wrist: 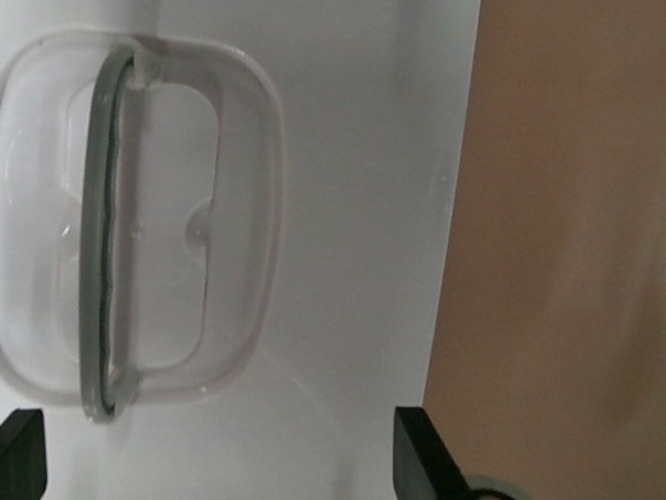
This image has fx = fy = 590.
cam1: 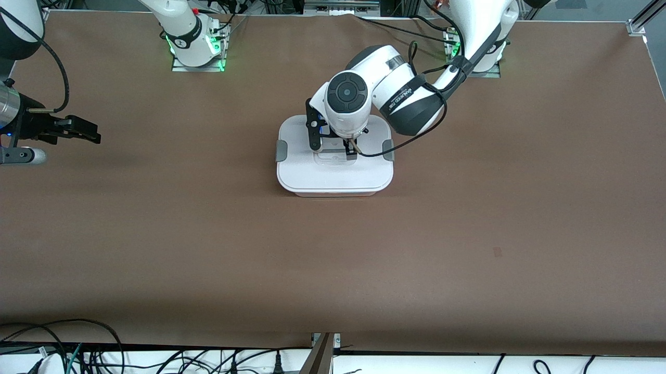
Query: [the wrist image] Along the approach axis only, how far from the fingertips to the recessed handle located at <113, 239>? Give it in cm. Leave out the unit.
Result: 8.8
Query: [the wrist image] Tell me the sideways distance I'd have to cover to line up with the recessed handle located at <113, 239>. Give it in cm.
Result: left by 5.1
